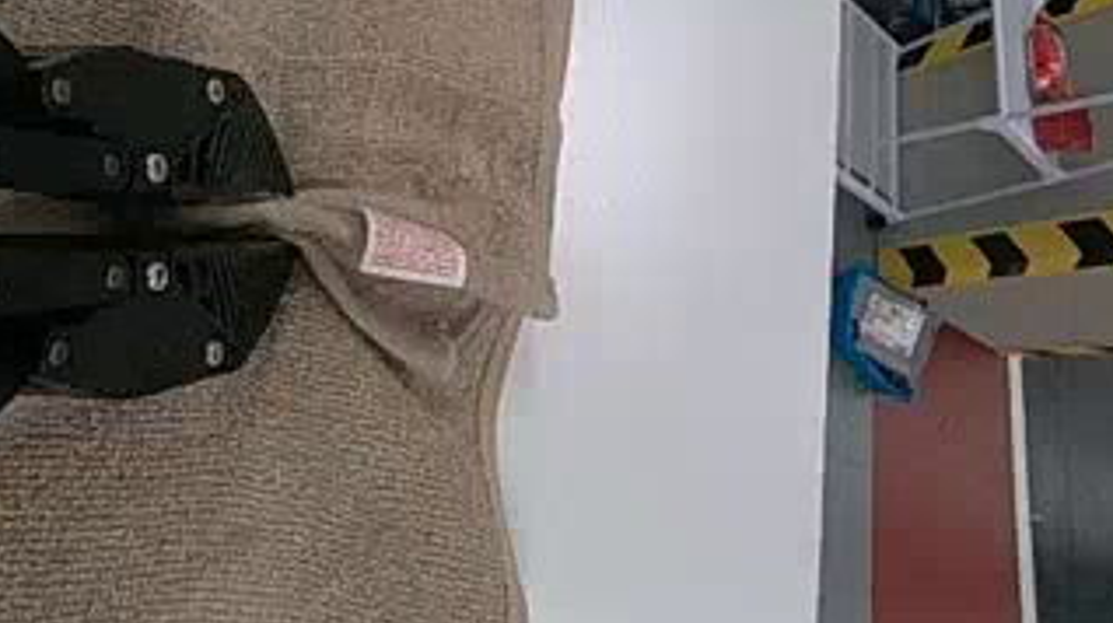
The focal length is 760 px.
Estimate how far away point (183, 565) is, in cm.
16.8
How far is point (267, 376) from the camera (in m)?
0.186
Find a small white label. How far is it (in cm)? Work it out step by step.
Pixel: (411, 253)
Edges: (409, 282), (419, 226)
Size in the image = sqrt((419 - 409)^2 + (282 - 226)^2) = 57 px
Actual size: about 1.4 cm
Depth = focal length * actual size / size in the image = 760 * 1.4 / 57 = 18.7 cm
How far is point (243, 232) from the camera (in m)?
0.186
